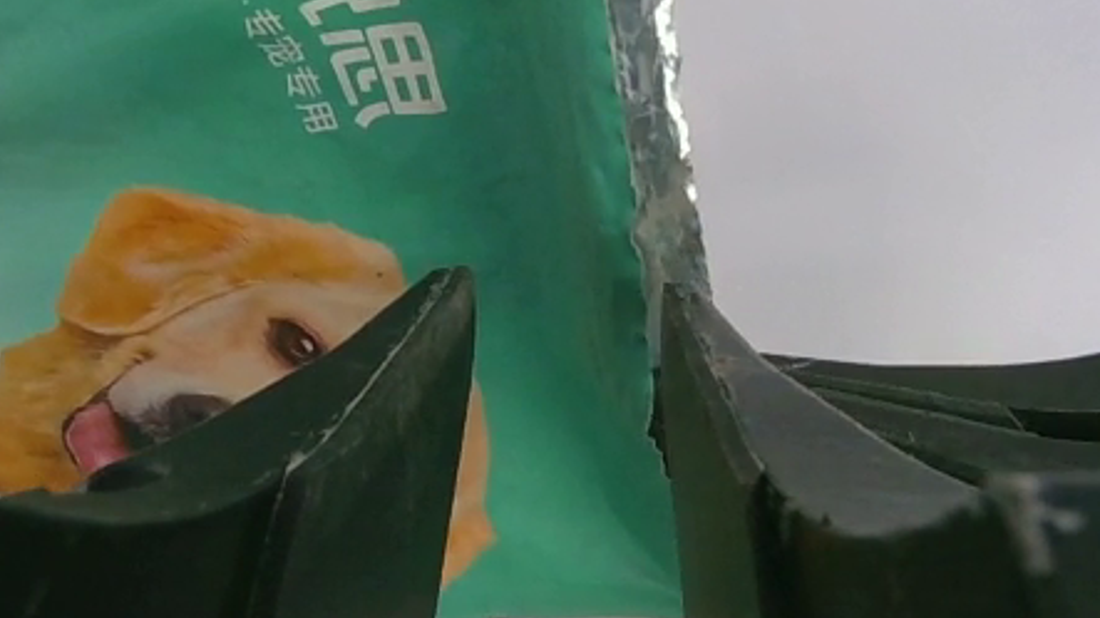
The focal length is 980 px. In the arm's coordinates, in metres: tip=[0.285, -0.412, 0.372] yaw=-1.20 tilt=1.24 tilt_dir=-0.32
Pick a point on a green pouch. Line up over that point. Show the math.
Green pouch: pixel (239, 11)
Where the gripper would land: (161, 250)
Error right in the picture ~ -0.013 m (as if seen from straight overhead; perspective puts the point's pixel right of the landing spot)
Error up in the picture ~ 0.045 m
Picture right, in the arm's axes = (cos(yaw), sin(yaw)) = (cos(-1.20), sin(-1.20)) = (0.362, -0.932)
Picture up, in the arm's axes = (-sin(yaw), cos(yaw)) = (0.932, 0.362)
Move = error right * picture right + error up * picture up = -0.013 * (0.362, -0.932) + 0.045 * (0.932, 0.362) = (0.037, 0.028) m
Goal = tip + move = (0.285, -0.412) + (0.037, 0.028) = (0.322, -0.384) m
Length of the move = sqrt(0.037**2 + 0.028**2) = 0.046 m
Already lined up (within 0.02 m)? 0.046 >= 0.02, so no
